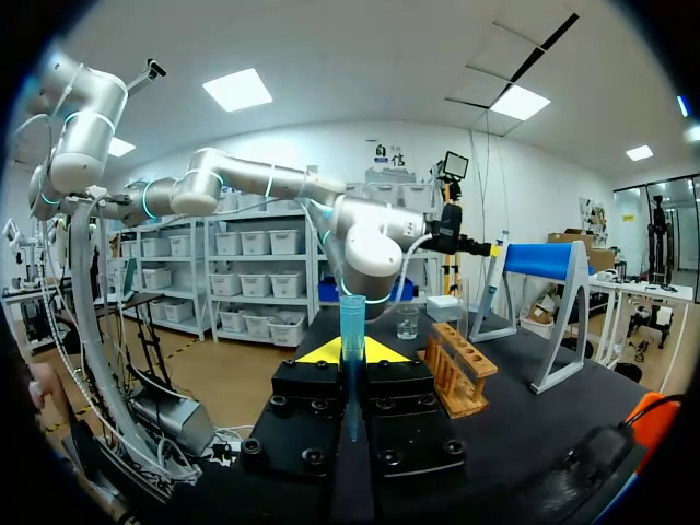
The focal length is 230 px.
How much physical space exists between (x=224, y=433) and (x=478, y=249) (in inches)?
57.87

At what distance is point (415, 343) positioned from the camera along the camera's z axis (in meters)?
0.58

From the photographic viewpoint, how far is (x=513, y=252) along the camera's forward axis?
0.47 metres

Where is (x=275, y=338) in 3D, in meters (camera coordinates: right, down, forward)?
(-0.747, 0.777, 1.978)

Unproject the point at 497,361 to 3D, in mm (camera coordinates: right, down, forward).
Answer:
(327, 243, 415)

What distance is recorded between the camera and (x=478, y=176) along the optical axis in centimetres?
256.3

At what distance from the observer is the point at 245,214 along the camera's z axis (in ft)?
6.80

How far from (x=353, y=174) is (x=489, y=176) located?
181.1cm

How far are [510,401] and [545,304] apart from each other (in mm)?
2833

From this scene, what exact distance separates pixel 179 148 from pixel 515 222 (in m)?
5.09

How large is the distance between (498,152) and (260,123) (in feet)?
10.65

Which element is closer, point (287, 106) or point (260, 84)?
point (260, 84)

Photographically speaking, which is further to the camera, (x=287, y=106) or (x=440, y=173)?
(x=287, y=106)

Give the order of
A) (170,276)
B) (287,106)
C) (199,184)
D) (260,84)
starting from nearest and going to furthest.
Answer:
(199,184), (260,84), (287,106), (170,276)

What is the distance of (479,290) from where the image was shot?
258.6 centimetres

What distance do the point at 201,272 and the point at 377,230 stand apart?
9.357ft

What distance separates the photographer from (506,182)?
2.57 metres

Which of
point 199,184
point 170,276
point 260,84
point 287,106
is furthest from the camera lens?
point 170,276

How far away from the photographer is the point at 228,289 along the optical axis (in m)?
2.08

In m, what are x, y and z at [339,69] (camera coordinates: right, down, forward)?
(-0.138, -1.701, 1.597)

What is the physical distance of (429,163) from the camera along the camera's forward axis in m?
2.57

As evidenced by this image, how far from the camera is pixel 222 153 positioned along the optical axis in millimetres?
529

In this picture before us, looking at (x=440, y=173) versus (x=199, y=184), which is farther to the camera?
(x=440, y=173)
